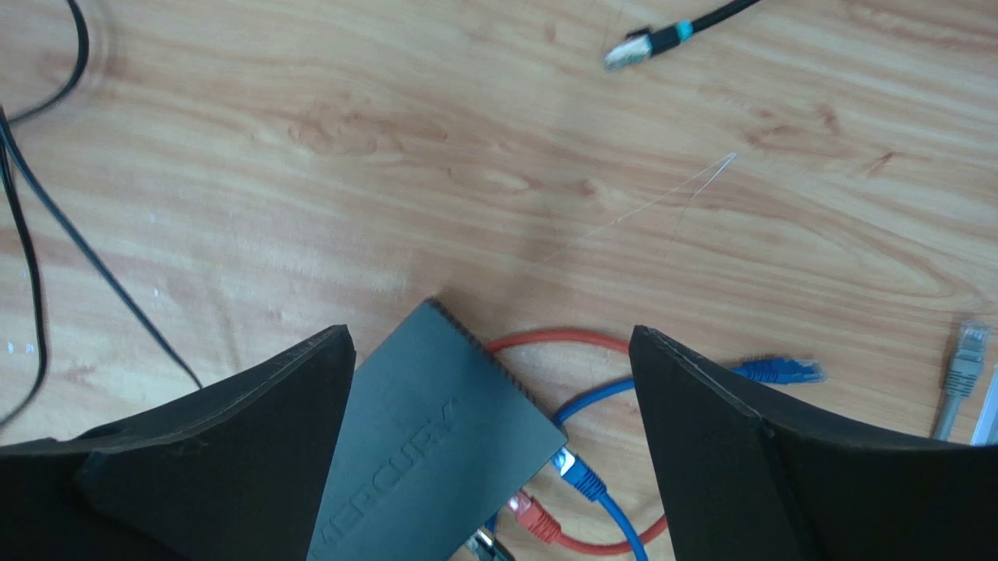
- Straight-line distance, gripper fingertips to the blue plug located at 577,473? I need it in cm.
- My estimate: 13.8 centimetres.
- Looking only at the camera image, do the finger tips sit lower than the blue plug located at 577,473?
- No.
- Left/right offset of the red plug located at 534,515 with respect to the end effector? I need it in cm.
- 2.2 centimetres right to line up with the red plug located at 534,515.
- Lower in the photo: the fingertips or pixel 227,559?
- In the photo, pixel 227,559 appears lower than the fingertips.
